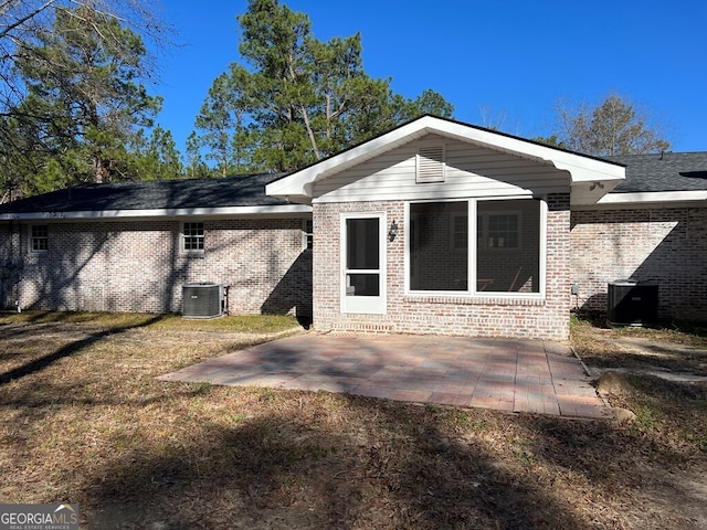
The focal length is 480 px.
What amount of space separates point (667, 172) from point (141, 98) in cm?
2611

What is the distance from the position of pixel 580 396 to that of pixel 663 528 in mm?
2310

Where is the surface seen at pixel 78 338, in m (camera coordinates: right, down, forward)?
(-5.07, 1.36, 8.93)

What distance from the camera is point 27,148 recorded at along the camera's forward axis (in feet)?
33.8

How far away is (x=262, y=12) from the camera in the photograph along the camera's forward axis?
83.7ft

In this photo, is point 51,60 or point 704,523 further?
point 51,60

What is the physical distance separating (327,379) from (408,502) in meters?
2.84

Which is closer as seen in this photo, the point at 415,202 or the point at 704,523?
the point at 704,523

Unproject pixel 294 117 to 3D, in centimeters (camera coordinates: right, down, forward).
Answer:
(-319, -796, 2611)

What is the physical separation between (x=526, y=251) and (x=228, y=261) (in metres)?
8.01

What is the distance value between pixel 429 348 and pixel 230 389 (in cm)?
333

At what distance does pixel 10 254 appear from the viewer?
563 inches

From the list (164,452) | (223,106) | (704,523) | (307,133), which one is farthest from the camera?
(223,106)

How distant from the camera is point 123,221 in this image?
13453 mm

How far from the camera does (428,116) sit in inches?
315

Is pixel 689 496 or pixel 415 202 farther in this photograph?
pixel 415 202

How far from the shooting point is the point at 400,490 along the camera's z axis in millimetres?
3016

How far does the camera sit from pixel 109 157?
936 inches

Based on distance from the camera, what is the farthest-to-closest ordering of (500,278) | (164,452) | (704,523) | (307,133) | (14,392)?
(307,133) → (500,278) → (14,392) → (164,452) → (704,523)

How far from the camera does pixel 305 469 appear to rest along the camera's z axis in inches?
131

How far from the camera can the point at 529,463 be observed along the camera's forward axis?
3402mm

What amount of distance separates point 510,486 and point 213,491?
6.17 feet

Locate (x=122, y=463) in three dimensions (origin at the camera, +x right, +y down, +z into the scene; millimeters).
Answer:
(-1655, 1418, 3461)
